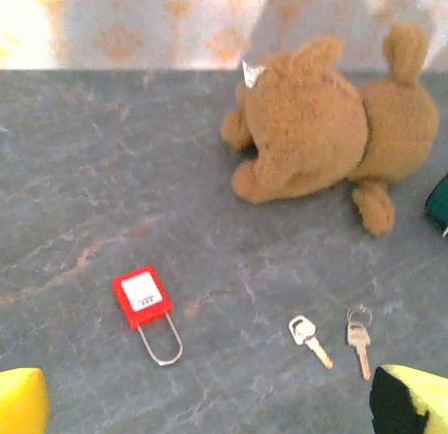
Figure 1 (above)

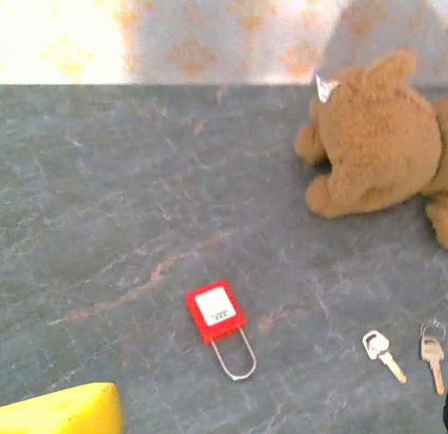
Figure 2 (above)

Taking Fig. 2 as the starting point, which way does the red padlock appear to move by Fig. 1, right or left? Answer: left
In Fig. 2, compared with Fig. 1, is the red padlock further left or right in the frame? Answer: right
